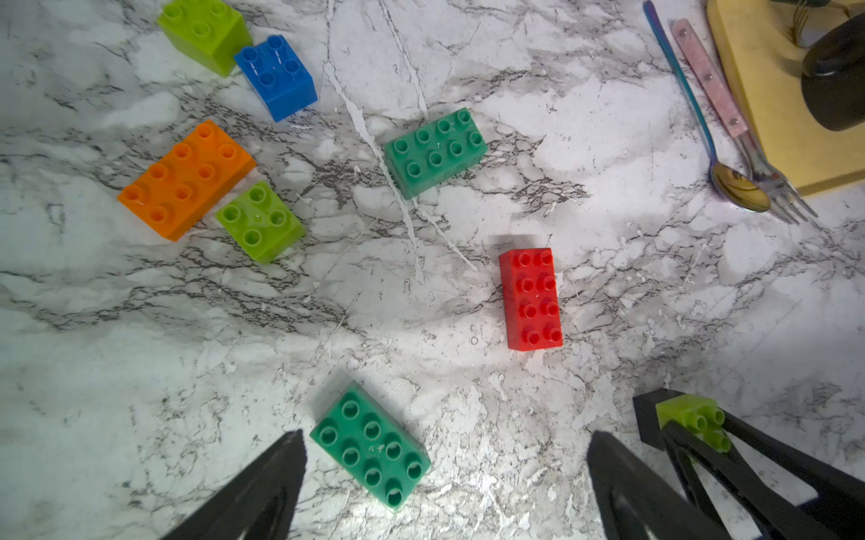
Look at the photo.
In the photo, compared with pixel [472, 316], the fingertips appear lower.
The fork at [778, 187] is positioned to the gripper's right.
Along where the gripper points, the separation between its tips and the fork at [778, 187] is 22.6 cm.
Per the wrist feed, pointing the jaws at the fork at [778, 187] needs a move up.
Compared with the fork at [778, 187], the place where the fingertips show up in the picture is lower.
